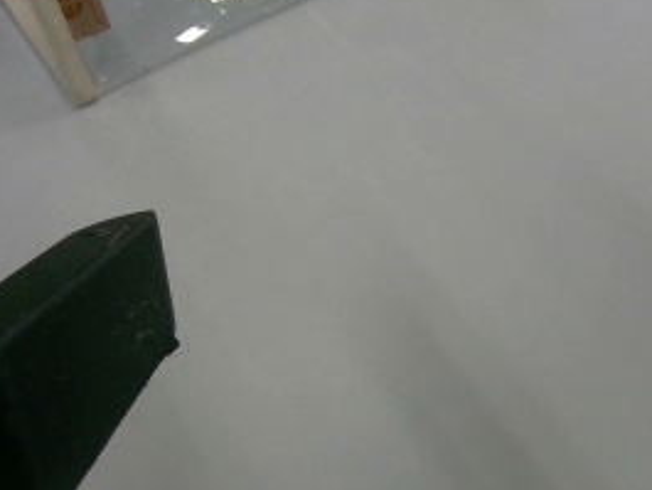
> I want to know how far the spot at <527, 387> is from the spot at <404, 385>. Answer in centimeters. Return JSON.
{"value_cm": 4}
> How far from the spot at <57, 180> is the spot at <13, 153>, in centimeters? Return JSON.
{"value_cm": 3}
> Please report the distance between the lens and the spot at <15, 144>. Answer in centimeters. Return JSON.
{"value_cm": 25}
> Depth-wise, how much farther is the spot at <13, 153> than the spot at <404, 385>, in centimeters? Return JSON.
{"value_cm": 7}
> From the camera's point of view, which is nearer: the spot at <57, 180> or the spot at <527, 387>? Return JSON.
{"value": "spot at <527, 387>"}
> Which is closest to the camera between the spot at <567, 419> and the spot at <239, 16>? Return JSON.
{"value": "spot at <567, 419>"}
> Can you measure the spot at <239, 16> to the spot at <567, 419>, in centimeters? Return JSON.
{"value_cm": 24}
